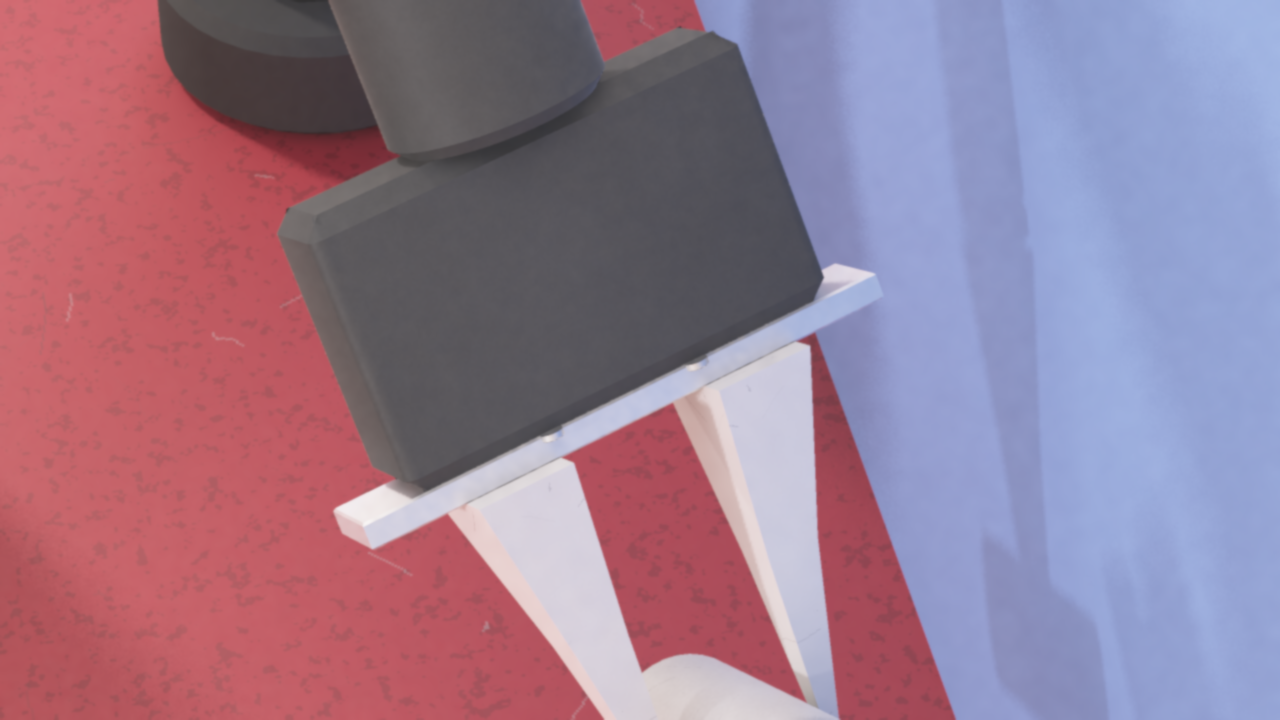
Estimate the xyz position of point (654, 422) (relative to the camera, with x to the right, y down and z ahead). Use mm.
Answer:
(4, 16, 1094)

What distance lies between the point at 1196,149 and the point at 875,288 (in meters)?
0.118

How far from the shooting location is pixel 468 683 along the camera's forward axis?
1027 mm

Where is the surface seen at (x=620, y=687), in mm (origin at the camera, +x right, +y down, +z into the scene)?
(-4, 67, 856)

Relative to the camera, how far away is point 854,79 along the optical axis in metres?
1.029

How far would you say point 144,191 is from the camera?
1160 mm

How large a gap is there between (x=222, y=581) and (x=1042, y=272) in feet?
0.876

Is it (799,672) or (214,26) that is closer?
(799,672)

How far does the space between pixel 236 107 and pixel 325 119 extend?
2.6 centimetres

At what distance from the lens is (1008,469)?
3.057 ft

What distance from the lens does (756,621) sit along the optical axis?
3.420 ft

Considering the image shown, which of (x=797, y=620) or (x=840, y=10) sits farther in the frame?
(x=840, y=10)

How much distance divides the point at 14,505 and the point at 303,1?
0.588 ft

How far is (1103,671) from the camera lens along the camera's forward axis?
34.49 inches

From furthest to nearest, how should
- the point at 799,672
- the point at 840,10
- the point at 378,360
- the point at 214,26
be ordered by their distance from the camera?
the point at 214,26
the point at 840,10
the point at 799,672
the point at 378,360

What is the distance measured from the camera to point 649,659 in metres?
1.033

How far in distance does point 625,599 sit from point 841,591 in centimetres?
5.4

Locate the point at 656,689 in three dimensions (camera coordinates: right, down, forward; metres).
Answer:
(0.004, 0.070, 0.894)

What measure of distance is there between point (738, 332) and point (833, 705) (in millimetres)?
85

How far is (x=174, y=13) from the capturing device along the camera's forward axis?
117.0cm

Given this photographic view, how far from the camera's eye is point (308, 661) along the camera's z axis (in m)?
1.032

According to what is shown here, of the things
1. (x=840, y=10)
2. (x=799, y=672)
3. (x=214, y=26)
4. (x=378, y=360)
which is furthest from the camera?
(x=214, y=26)

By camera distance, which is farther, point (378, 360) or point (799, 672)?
point (799, 672)
